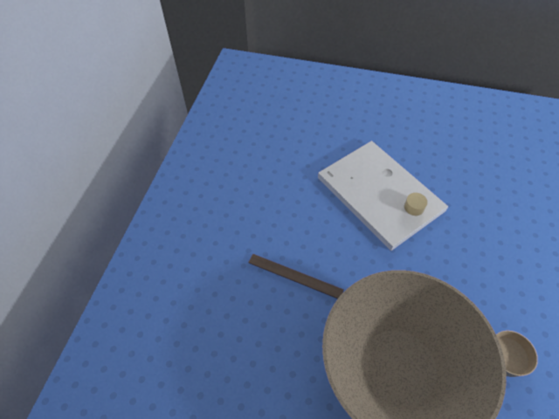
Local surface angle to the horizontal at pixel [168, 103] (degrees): 90°
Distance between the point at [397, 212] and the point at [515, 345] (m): 0.240 metres
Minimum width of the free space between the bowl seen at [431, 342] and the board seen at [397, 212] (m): 0.086 metres
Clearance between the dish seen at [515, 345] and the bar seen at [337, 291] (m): 0.198 metres
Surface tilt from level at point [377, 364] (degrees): 0°
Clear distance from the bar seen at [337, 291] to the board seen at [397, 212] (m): 0.100 metres
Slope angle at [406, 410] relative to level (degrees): 48°
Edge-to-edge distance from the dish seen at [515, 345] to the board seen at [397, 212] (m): 0.175 metres
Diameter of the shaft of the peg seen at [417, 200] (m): 0.032 metres
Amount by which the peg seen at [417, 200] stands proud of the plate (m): 0.019 metres
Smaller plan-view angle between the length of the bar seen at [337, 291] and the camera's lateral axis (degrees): 24°
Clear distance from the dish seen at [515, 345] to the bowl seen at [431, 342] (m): 0.038 metres
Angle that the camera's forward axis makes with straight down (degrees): 34°
